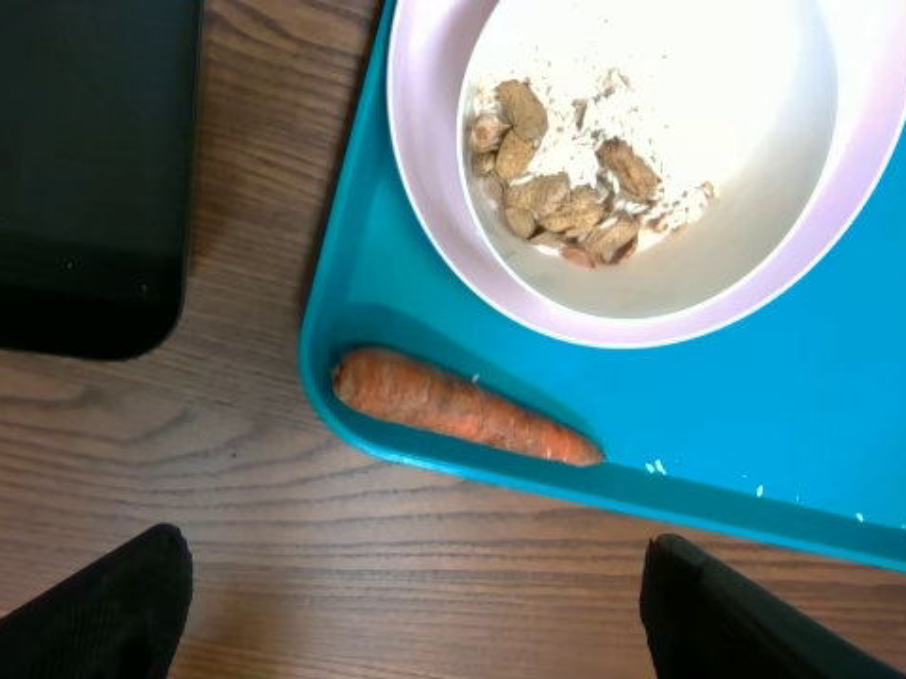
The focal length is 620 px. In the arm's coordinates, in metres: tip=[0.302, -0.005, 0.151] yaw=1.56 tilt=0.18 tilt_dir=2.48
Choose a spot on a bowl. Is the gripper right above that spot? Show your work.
Bowl: pixel (825, 100)
Spot straight below the gripper: (373, 303)
Offset right in the image: about 0.143 m
Offset up in the image: about 0.077 m
Image right, in the arm's axes = (cos(yaw), sin(yaw)) = (cos(1.56), sin(1.56)) = (0.011, 1.000)
Image up, in the arm's axes = (-sin(yaw), cos(yaw)) = (-1.000, 0.011)
Move = offset right * image right + offset up * image up = 0.143 * (0.011, 1.000) + 0.077 * (-1.000, 0.011) = (-0.075, 0.144) m
New position = tip + move = (0.302, -0.005) + (-0.075, 0.144) = (0.227, 0.139) m
Distance to move = sqrt((-0.075)^2 + 0.144^2) = 0.162 m
Lined up (within 0.02 m)? 0.162 >= 0.02, so no
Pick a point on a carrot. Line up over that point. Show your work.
Carrot: pixel (399, 389)
Spot straight below the gripper: (373, 303)
Offset right in the image: about 0.008 m
Offset up in the image: about -0.026 m
Image right, in the arm's axes = (cos(yaw), sin(yaw)) = (cos(1.56), sin(1.56)) = (0.011, 1.000)
Image up, in the arm's axes = (-sin(yaw), cos(yaw)) = (-1.000, 0.011)
Move = offset right * image right + offset up * image up = 0.008 * (0.011, 1.000) + (-0.026) * (-1.000, 0.011) = (0.026, 0.008) m
New position = tip + move = (0.302, -0.005) + (0.026, 0.008) = (0.328, 0.003) m
Distance to move = sqrt(0.026^2 + 0.008^2) = 0.027 m
Lined up already (within 0.02 m)? 0.027 >= 0.02, so no
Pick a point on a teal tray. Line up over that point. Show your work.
Teal tray: pixel (825, 421)
Spot straight below the gripper: (373, 303)
Offset right in the image: about 0.213 m
Offset up in the image: about -0.060 m
Image right, in the arm's axes = (cos(yaw), sin(yaw)) = (cos(1.56), sin(1.56)) = (0.011, 1.000)
Image up, in the arm's axes = (-sin(yaw), cos(yaw)) = (-1.000, 0.011)
Move = offset right * image right + offset up * image up = 0.213 * (0.011, 1.000) + (-0.060) * (-1.000, 0.011) = (0.062, 0.212) m
New position = tip + move = (0.302, -0.005) + (0.062, 0.212) = (0.364, 0.207) m
Distance to move = sqrt(0.062^2 + 0.212^2) = 0.221 m
Lined up already (within 0.02 m)? 0.221 >= 0.02, so no
